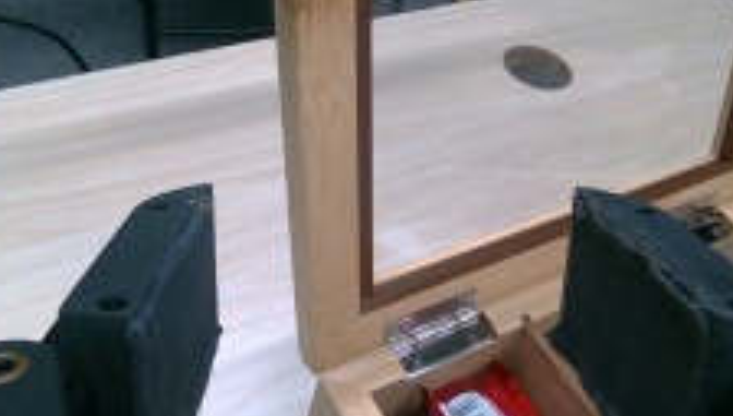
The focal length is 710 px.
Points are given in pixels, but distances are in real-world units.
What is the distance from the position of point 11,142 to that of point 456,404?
27.1cm

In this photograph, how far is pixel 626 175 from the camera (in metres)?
0.294

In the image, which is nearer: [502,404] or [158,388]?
[158,388]

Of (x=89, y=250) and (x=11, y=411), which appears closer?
(x=11, y=411)

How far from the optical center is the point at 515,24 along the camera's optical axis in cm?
22.7

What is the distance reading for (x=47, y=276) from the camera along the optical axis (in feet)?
1.045

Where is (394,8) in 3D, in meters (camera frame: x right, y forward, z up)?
(0.007, 0.195, 0.055)

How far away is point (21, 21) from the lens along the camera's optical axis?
55.25 inches

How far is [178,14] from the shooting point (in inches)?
59.64

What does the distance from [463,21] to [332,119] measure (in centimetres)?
5.3

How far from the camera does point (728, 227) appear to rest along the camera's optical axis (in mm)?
317

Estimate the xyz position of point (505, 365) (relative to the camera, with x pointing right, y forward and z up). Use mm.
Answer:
(51, 264, -58)

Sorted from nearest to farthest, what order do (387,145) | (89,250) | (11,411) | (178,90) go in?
(11,411)
(387,145)
(89,250)
(178,90)

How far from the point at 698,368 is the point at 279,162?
33.3 centimetres

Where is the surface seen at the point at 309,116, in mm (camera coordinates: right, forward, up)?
(-15, 189, 24)

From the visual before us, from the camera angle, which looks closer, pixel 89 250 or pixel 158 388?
pixel 158 388

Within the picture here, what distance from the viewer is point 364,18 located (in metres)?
0.187

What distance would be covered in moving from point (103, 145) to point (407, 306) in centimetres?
21.9

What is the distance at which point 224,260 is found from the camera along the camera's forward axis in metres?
0.344

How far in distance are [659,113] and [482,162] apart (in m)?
0.094

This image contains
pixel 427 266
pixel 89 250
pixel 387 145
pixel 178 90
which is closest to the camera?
pixel 387 145

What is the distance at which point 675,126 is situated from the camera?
0.299 meters

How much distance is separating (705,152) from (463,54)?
0.155 m
